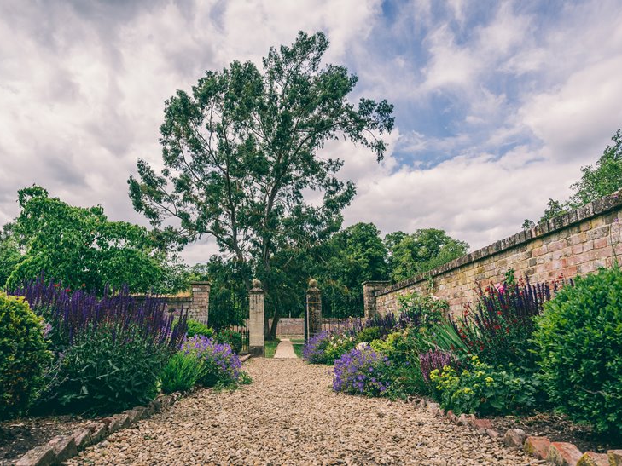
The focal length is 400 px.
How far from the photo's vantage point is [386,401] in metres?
4.73

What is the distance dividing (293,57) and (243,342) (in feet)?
43.1

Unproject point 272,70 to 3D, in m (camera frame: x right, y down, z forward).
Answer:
(-1.80, -7.59, 18.53)

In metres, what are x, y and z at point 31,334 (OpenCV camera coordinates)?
(-2.12, 0.77, 2.95)

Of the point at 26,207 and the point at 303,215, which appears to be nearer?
the point at 26,207

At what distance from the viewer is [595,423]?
265 cm

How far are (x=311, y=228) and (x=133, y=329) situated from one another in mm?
14653

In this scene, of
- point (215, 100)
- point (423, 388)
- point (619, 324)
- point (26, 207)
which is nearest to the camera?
point (619, 324)

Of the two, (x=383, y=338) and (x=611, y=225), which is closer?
(x=611, y=225)

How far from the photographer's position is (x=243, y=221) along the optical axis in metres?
17.3

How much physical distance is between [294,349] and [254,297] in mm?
4195

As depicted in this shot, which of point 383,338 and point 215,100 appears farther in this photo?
point 215,100

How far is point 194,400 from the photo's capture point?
15.8 ft

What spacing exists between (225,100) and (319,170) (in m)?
5.39

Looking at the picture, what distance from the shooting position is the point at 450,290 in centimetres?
778

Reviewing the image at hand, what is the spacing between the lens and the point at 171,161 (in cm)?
1826

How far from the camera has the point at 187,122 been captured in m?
17.5

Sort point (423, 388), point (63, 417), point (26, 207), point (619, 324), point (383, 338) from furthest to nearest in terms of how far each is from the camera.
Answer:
point (26, 207) → point (383, 338) → point (423, 388) → point (63, 417) → point (619, 324)

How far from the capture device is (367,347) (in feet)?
20.9

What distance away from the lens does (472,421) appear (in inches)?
135

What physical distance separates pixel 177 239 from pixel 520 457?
1612 centimetres

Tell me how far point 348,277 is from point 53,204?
22.7 m

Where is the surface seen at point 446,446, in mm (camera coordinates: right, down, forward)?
(1022, 1617, 3050)
